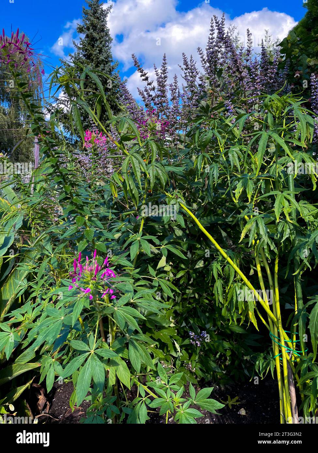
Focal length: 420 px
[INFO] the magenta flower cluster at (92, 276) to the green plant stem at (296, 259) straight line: 0.69 m
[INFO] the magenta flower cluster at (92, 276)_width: 0.13 m
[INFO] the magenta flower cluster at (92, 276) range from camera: 1.16 m
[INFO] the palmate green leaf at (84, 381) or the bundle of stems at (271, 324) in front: The palmate green leaf
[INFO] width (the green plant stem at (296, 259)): 0.02 m
